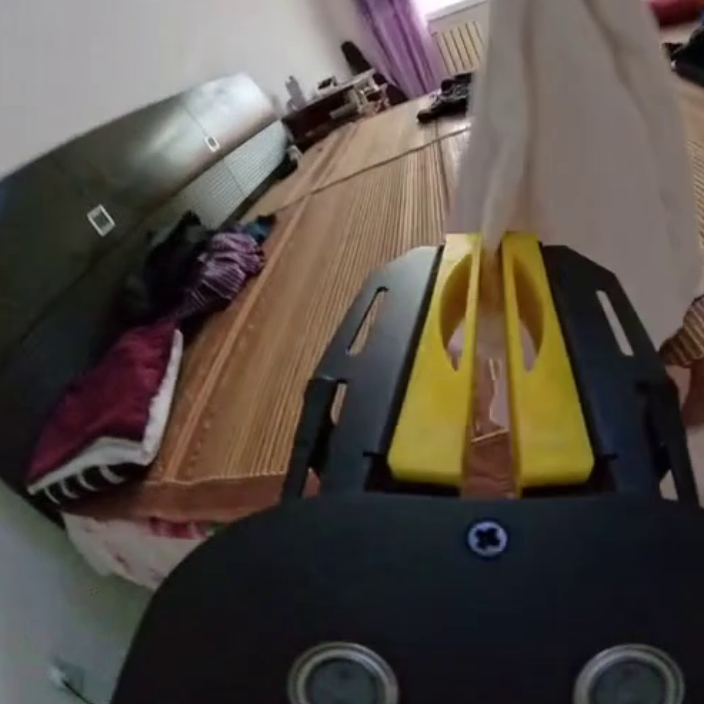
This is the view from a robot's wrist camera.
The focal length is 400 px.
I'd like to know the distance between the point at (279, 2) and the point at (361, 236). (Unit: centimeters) 358
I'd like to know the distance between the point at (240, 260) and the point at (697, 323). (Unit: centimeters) 114
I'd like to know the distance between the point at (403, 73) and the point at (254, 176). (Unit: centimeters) 314
